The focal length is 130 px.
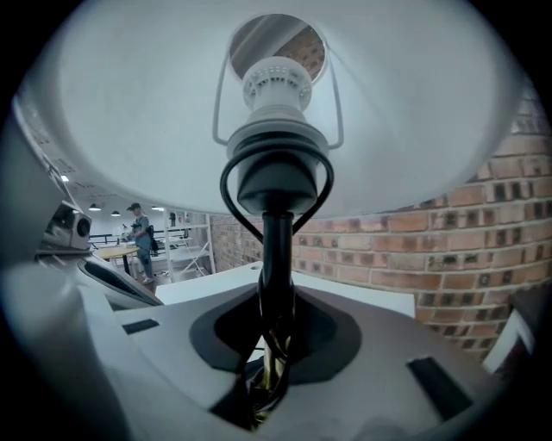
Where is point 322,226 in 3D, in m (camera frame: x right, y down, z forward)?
(0.181, 0.035, 0.508)

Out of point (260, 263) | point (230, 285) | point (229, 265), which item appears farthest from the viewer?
point (229, 265)

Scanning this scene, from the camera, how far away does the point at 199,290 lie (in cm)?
45.1

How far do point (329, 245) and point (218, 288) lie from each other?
493mm

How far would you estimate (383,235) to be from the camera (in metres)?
0.341

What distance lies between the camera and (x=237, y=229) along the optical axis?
3.583ft

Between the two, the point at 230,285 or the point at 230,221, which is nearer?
the point at 230,285

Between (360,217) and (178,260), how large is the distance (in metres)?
1.942

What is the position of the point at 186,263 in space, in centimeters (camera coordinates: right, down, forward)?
(-169.2, 83.7, 206.3)

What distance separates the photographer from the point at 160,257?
307.5 centimetres

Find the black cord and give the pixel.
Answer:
(225, 189)

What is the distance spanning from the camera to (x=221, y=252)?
1.473 meters

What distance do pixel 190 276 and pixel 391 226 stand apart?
2285 millimetres

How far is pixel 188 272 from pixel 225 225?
1.198 m

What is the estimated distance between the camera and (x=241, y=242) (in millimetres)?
1047

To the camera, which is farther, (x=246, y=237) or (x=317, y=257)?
(x=246, y=237)

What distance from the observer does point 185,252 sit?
1.767 meters

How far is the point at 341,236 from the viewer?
449 mm
